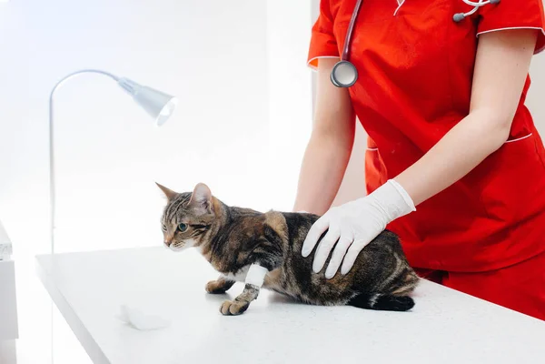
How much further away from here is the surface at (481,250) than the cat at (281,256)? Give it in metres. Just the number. 0.29
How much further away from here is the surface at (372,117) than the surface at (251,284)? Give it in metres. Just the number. 0.38
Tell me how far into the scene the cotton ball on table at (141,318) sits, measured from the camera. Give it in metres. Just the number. 1.32
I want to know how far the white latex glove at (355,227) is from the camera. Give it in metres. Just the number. 1.48
